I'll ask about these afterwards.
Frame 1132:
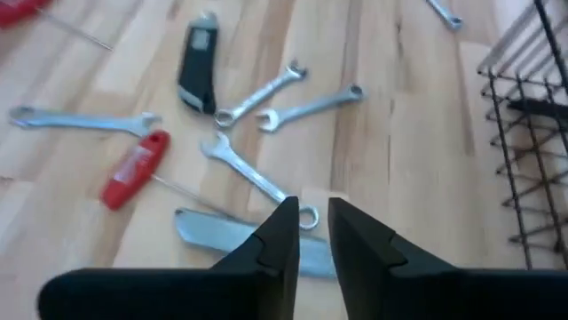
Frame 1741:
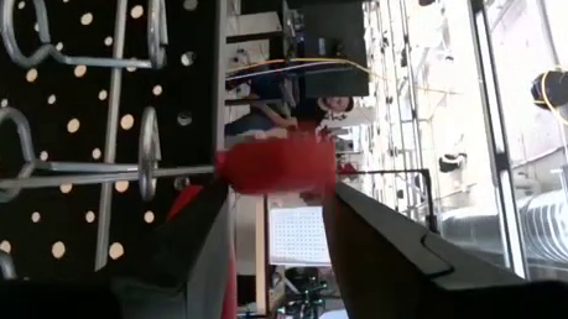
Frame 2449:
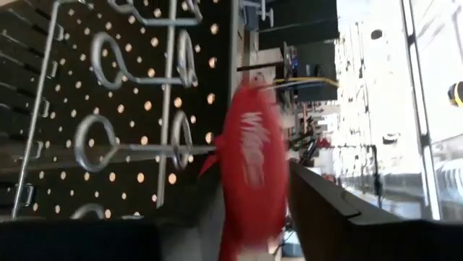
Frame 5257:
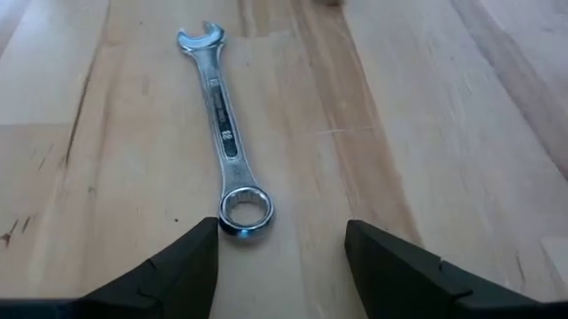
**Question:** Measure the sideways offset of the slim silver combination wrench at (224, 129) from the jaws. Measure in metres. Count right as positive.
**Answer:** -0.023

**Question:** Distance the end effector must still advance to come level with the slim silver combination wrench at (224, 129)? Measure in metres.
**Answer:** 0.034

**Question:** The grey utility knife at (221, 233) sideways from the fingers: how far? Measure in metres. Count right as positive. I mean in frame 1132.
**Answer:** -0.060

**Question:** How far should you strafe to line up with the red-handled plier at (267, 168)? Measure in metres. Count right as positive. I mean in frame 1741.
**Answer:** -0.004

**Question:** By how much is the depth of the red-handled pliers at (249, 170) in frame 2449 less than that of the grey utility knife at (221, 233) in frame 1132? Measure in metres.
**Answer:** 0.135

